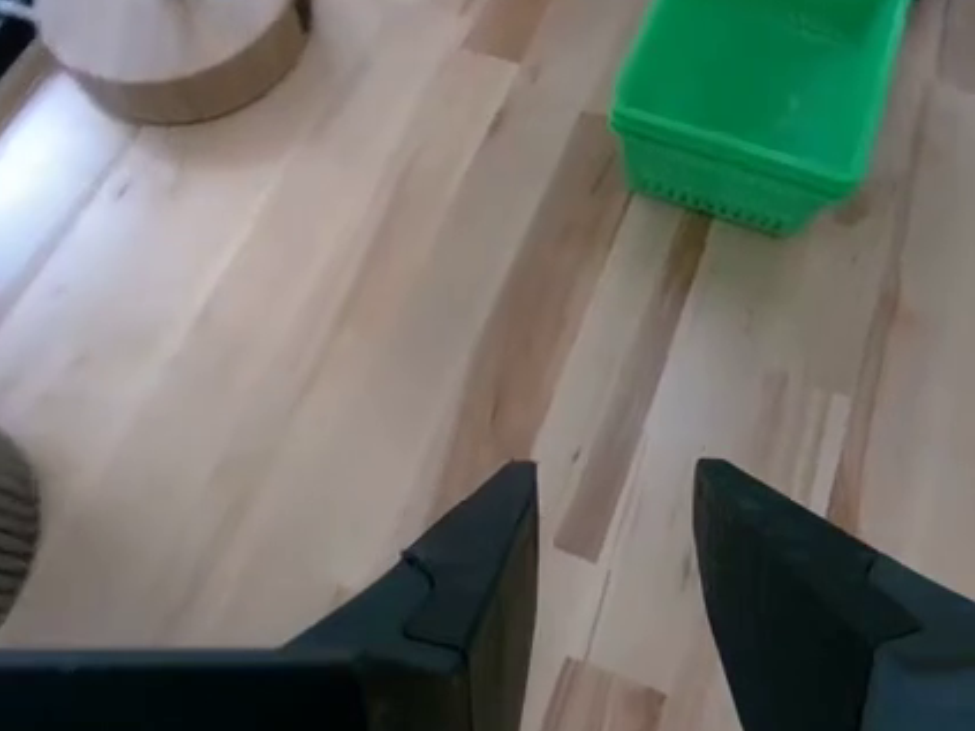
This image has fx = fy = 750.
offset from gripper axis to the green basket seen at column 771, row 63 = Right: 11.1 cm and up: 7.4 cm
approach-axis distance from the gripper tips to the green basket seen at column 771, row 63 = 36.3 cm
